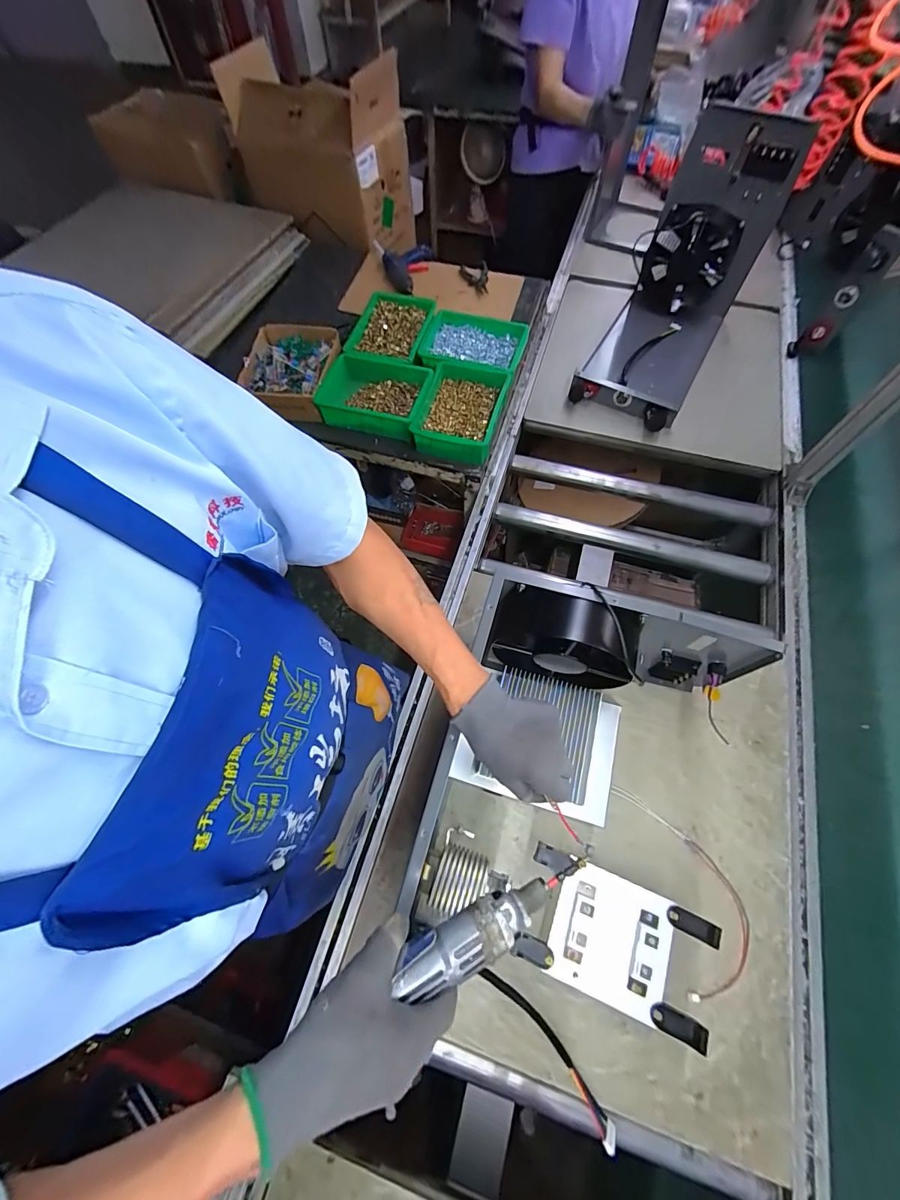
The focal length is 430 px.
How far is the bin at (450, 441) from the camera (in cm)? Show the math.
Opposite edges: (480, 367), (449, 463)
Physical size: about 23.9 cm
Apparent size = sqrt((480 - 449)^2 + (463 - 367)^2) = 101 px
Depth = focal length * physical size / apparent size = 430 * 23.9 / 101 = 101.8 cm
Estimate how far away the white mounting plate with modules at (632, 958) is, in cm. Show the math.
Opposite edges: (545, 948), (708, 1032)
Physical size: about 24.3 cm
Apparent size = sqrt((708 - 545)^2 + (1032 - 948)^2) = 183 px
Depth = focal length * physical size / apparent size = 430 * 24.3 / 183 = 57.1 cm
